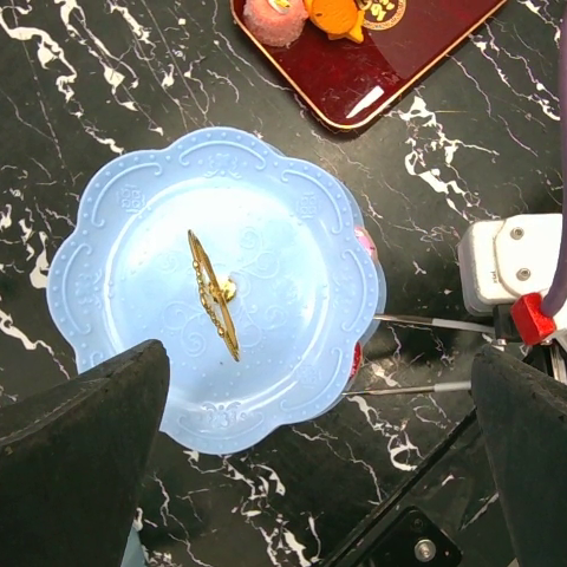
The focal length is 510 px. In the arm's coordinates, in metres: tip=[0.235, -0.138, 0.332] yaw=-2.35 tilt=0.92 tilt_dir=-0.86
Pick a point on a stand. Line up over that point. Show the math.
Stand: at (189, 236)
Going straight down, the gripper lands at: (297, 331)
Gap right in the picture ≈ -0.053 m
Gap up in the picture ≈ 0.046 m
Picture right, in the arm's axes = (cos(yaw), sin(yaw)) = (cos(-2.35), sin(-2.35)) = (-0.703, -0.711)
Picture up, in the arm's axes = (-sin(yaw), cos(yaw)) = (0.711, -0.703)
Move = gap right × picture right + gap up × picture up = -0.053 × (-0.703, -0.711) + 0.046 × (0.711, -0.703) = (0.070, 0.005) m
Target = tip + move = (0.235, -0.138) + (0.070, 0.005) = (0.305, -0.133) m
Distance to move = √(0.070² + 0.005²) = 0.070 m
Already lined up (within 0.02 m)? 0.070 ≥ 0.02, so no
